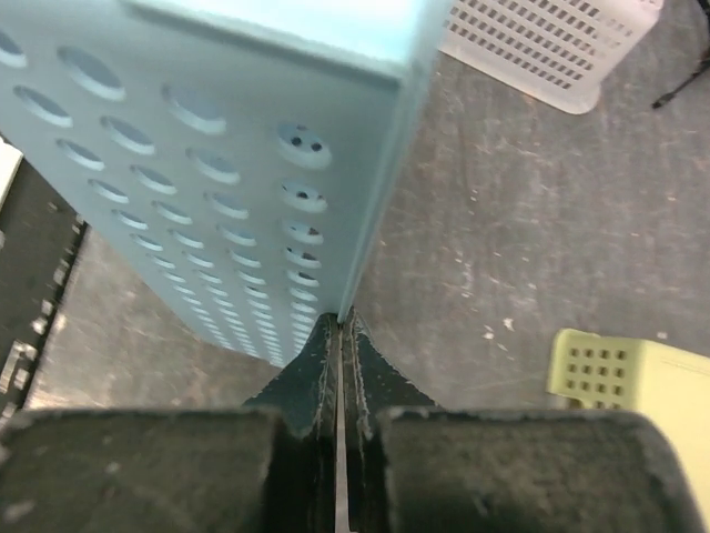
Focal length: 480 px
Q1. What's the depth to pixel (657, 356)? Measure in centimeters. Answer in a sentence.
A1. From the lens, pixel (657, 356) is about 39.0 centimeters away.

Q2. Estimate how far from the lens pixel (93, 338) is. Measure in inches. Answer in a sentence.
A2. The distance between the lens and pixel (93, 338) is 12.3 inches.

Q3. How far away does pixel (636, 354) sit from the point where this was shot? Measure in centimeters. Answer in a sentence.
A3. Looking through the camera, pixel (636, 354) is about 39.0 centimeters away.

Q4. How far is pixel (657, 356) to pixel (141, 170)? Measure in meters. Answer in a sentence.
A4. As the crow flies, pixel (657, 356) to pixel (141, 170) is 0.425 meters.

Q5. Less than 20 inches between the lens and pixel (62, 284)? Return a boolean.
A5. true

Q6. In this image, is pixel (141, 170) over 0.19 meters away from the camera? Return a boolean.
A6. false

